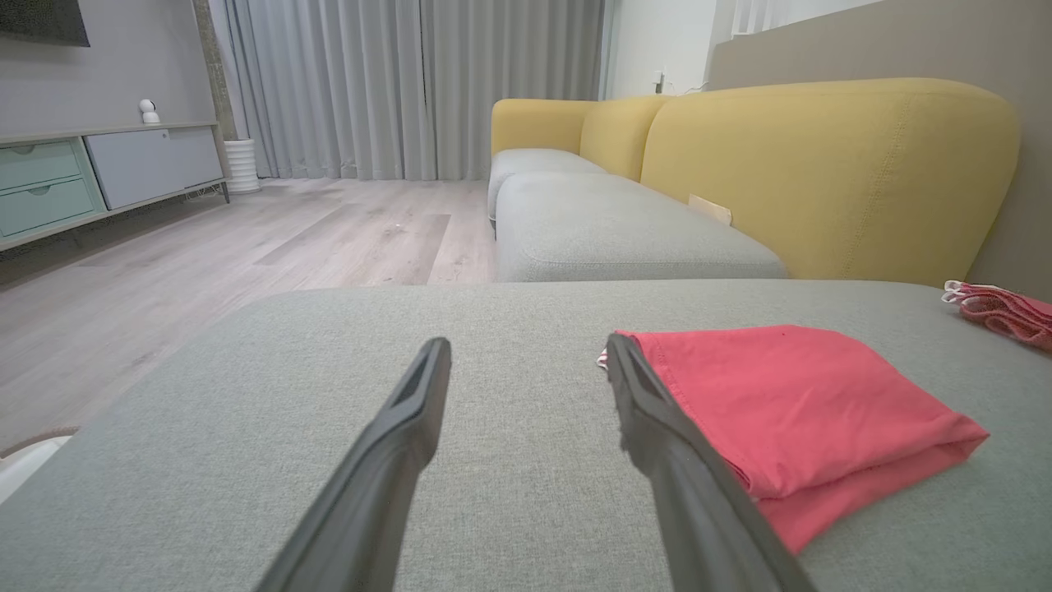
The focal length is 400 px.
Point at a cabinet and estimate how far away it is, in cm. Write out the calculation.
Pixel: (153, 159)
Opposite edges: (147, 129), (162, 195)
Span in pixels = √((162 - 147)² + (195 - 129)²) = 68 px
Physical span ≈ 32.0 cm
Distance = focal length × physical span / span in pixels = 400 × 32.0 / 68 = 188.2 cm
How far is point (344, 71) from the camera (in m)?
3.269
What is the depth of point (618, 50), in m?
2.904
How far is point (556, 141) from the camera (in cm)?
278.9
